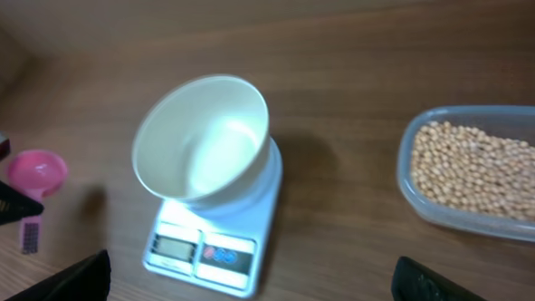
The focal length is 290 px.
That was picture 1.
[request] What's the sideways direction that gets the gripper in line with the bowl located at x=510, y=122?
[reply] Right.
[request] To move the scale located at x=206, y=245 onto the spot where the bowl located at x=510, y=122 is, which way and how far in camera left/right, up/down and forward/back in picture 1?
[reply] Right by 0.292 m, then up by 0.136 m, then back by 0.083 m.
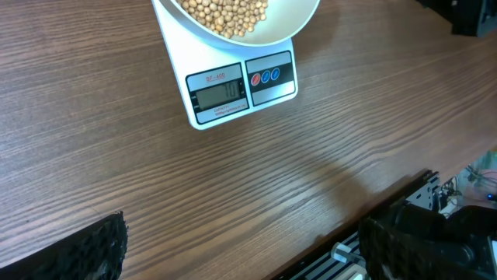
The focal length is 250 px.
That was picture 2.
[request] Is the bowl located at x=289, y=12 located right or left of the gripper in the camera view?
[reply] Right.
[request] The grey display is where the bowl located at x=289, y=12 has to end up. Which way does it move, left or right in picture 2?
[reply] Left.
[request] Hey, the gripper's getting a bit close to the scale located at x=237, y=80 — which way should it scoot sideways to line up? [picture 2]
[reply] Left.
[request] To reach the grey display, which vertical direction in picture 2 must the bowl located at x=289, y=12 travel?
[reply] Down.
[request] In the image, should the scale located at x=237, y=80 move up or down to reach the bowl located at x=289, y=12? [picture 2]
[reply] Up.
